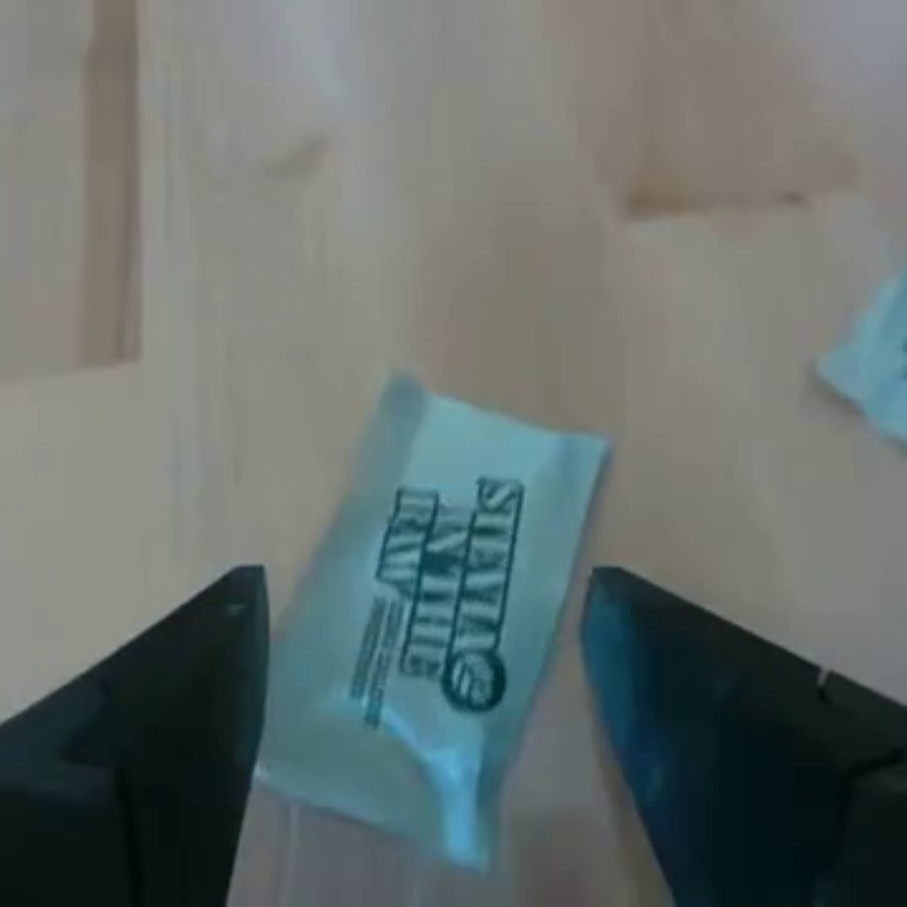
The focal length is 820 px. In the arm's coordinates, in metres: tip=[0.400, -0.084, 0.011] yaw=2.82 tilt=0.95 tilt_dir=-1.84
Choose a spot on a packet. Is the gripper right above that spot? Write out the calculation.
Packet: at (419, 621)
Where the gripper would land: (432, 605)
Error right in the image ≈ -0.001 m
Error up in the image ≈ -0.003 m
Image right, in the arm's axes = (cos(yaw), sin(yaw)) = (cos(2.82), sin(2.82)) = (-0.949, 0.316)
Image up, in the arm's axes = (-sin(yaw), cos(yaw)) = (-0.316, -0.949)
Move = error right × image right + error up × image up = -0.001 × (-0.949, 0.316) + (-0.003) × (-0.316, -0.949) = (0.002, 0.003) m
Target = tip + move = (0.400, -0.084) + (0.002, 0.003) = (0.402, -0.081) m
Distance to move = √(0.002² + 0.003²) = 0.004 m
Lined up (within 0.02 m)? 0.004 < 0.02, so yes
